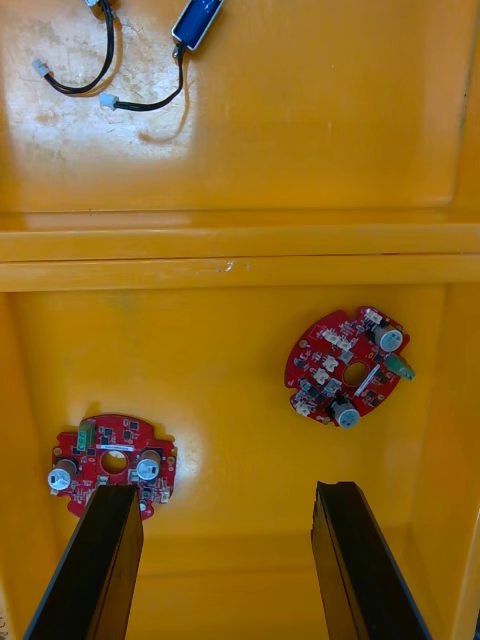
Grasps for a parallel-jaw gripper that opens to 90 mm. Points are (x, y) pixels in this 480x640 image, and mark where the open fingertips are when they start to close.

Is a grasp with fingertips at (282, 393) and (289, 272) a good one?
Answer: No

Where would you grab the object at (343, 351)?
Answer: [[313, 308], [401, 383]]

